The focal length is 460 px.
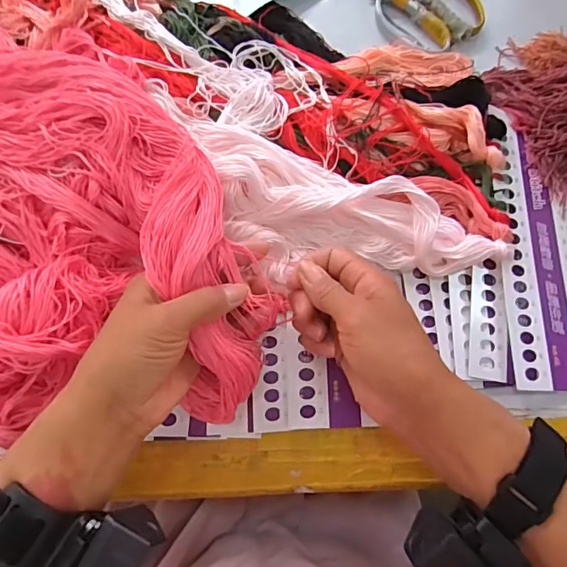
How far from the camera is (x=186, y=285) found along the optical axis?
0.960 feet

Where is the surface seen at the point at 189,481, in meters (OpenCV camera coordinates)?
(-0.069, 0.145, 0.349)

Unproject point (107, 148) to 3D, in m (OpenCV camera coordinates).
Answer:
(-0.124, -0.096, 0.321)

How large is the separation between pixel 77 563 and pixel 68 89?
0.314 meters

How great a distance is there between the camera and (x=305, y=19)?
0.440 meters

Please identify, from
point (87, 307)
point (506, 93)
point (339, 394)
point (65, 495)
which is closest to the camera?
point (65, 495)

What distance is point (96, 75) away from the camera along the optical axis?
34.1 centimetres

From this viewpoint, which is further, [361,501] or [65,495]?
[361,501]

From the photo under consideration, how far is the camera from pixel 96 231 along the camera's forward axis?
0.330m

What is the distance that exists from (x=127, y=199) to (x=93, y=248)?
47mm

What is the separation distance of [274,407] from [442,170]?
24.1 cm

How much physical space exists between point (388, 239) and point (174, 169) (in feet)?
0.562

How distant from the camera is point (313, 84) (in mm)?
391

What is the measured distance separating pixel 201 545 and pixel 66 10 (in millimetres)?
472

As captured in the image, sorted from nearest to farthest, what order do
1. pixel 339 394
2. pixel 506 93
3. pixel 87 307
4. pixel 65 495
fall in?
pixel 65 495 → pixel 87 307 → pixel 339 394 → pixel 506 93

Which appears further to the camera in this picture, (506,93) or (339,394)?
(506,93)

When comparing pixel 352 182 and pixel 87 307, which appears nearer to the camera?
pixel 87 307

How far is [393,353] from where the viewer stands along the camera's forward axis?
10.64 inches

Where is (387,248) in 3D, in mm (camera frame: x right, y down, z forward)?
(83, -28, 360)

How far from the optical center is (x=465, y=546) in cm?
25.6

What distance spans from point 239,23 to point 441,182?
226 millimetres

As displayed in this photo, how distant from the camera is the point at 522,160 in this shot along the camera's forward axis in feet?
1.271

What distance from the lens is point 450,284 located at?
36.4cm
